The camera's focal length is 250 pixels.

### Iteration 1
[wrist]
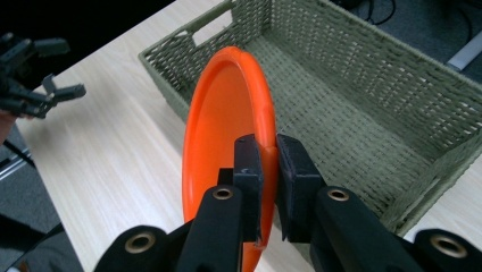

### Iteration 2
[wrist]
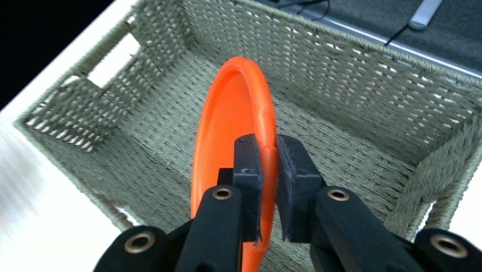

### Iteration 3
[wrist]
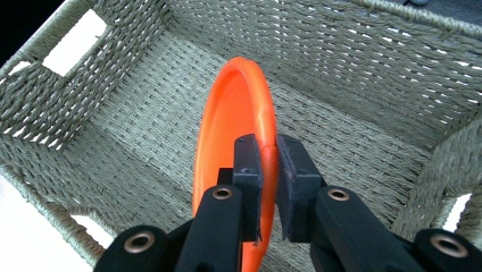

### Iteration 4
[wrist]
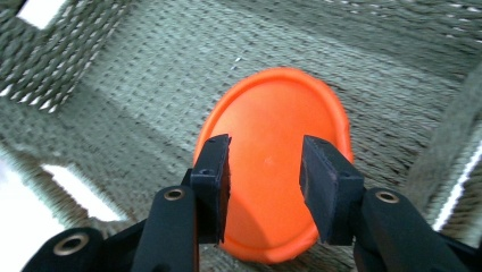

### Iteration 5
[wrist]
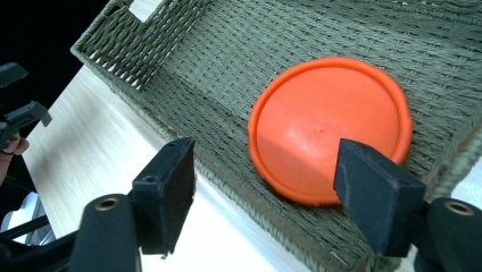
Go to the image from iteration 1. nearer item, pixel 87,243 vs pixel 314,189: pixel 314,189
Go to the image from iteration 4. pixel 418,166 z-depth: 17.9 cm
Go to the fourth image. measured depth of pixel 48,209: 14.1 cm
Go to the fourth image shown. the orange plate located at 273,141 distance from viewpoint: 18.3 cm
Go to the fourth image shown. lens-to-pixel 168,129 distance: 26.8 cm
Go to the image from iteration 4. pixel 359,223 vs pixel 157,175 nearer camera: pixel 359,223
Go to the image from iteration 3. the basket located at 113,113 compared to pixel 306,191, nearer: pixel 306,191
